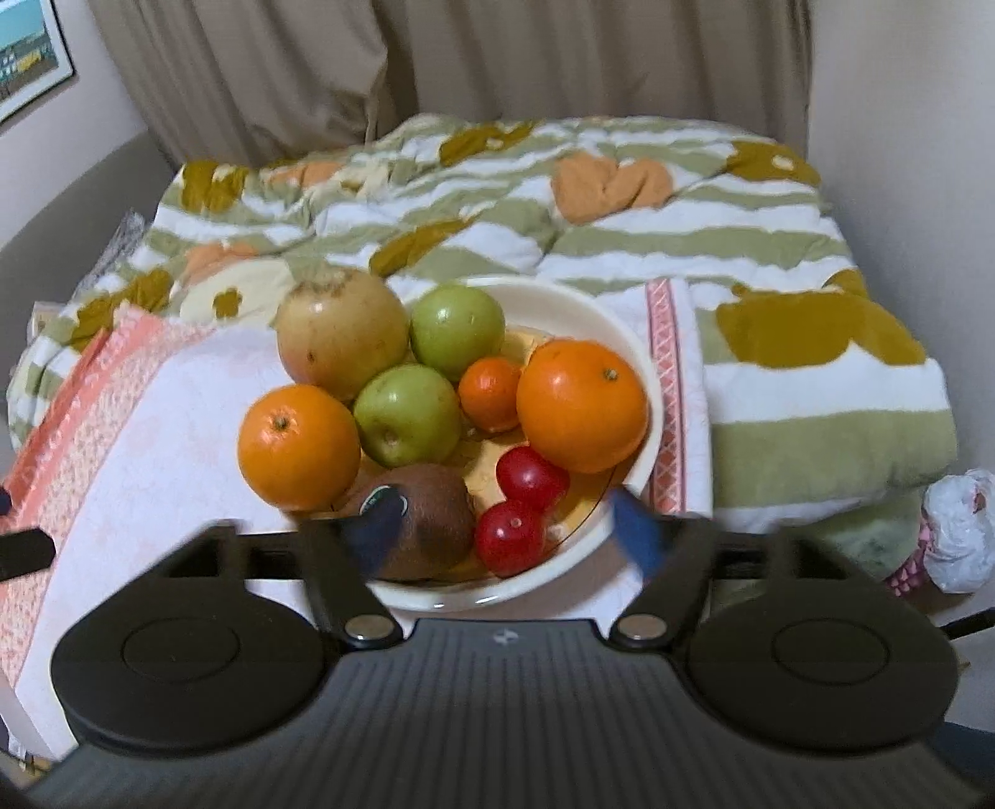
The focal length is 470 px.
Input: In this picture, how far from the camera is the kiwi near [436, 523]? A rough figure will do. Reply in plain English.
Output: The kiwi near [436, 523] sits about 178 mm away.
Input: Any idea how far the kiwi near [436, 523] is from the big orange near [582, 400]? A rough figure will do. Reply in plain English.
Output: It's about 76 mm.
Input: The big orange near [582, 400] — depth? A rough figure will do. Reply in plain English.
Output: The camera is 183 mm from the big orange near [582, 400].
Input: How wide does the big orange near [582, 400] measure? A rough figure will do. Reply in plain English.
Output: Probably around 58 mm.
